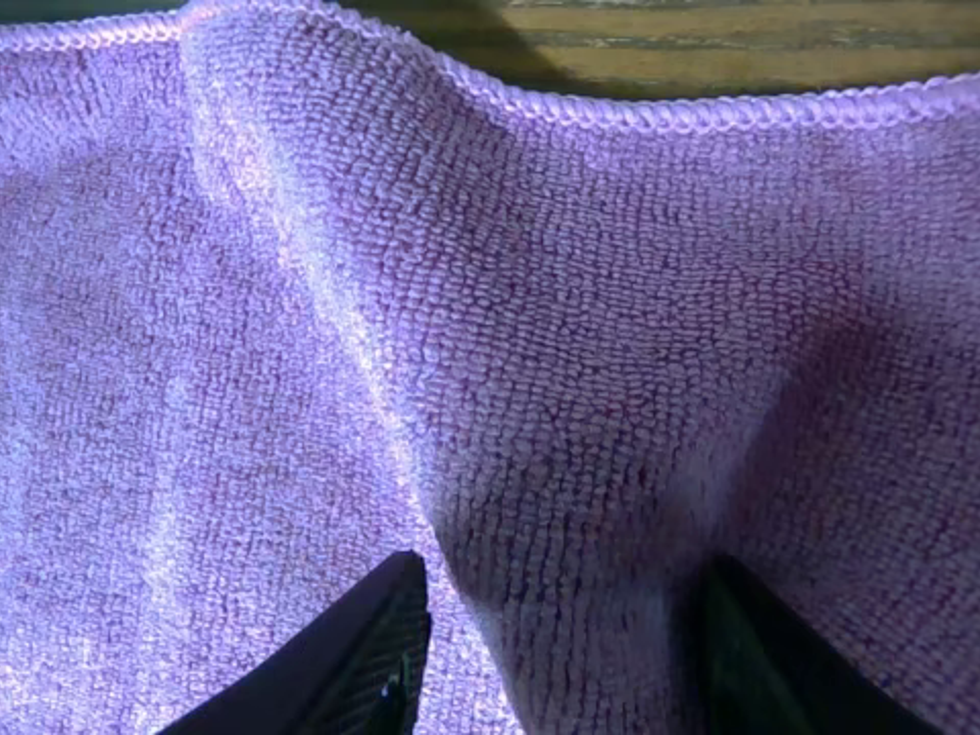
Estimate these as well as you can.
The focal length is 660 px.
**What's the lateral misalignment of the cloth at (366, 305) relative to the jaws (cm)? Round it.**
Left by 3 cm

**How far in front of the tool tip does the cloth sit along the approach axis, ignoring sideways offset (cm)? Round it.**
2 cm

